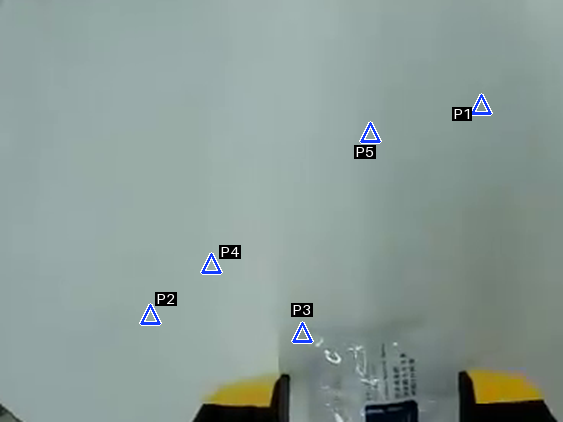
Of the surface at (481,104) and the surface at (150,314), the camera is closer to the surface at (481,104).
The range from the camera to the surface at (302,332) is 11.8 centimeters.
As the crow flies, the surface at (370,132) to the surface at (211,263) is 8.3 centimeters.
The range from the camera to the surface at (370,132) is 12.0 centimeters.
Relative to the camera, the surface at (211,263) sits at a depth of 13.1 centimeters.
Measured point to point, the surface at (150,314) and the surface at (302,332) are 7.3 centimeters apart.
